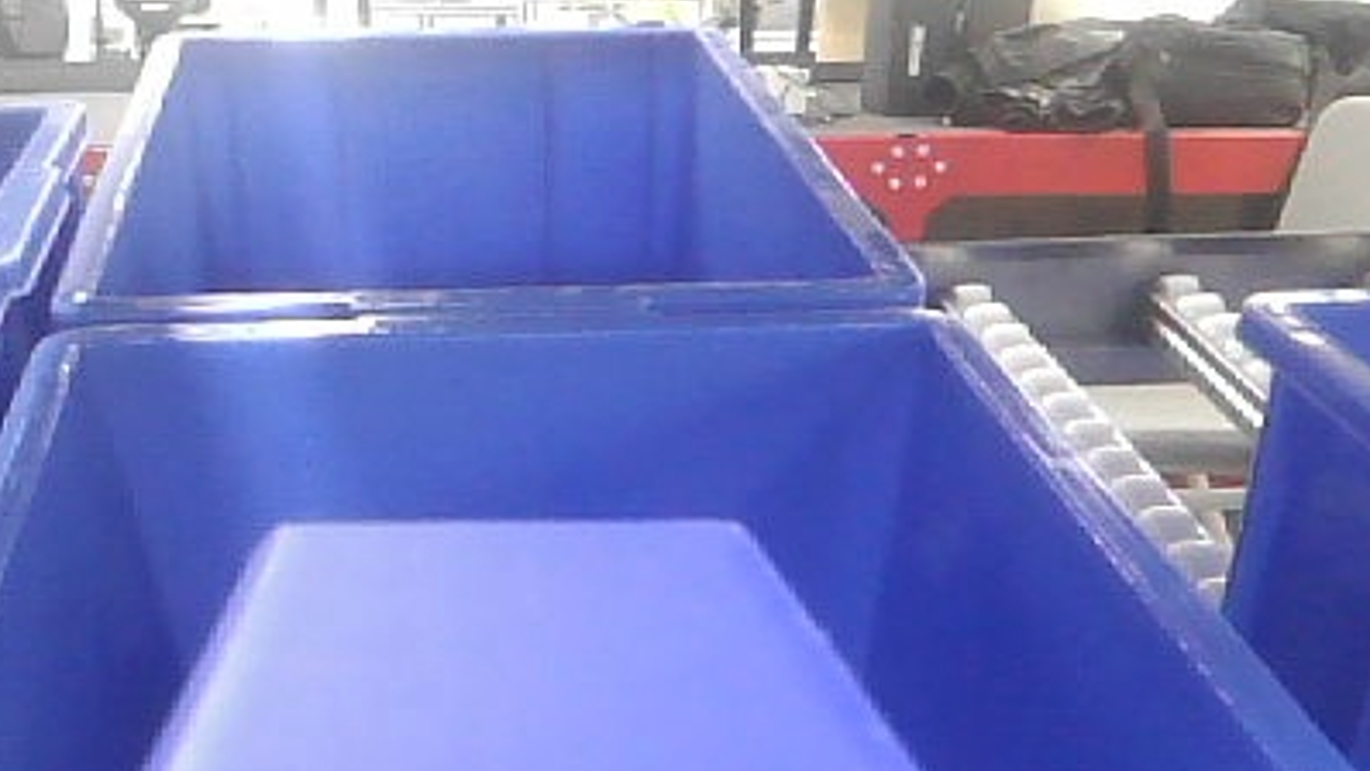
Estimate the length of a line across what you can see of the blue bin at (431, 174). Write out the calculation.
True size ≈ 34.7 cm
Opposite edges: (101, 183), (827, 165)
Size in pixels = sqrt((827 - 101)^2 + (183 - 165)^2) = 726 px
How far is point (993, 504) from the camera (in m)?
0.591
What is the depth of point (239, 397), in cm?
65.0
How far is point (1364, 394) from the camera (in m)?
0.592
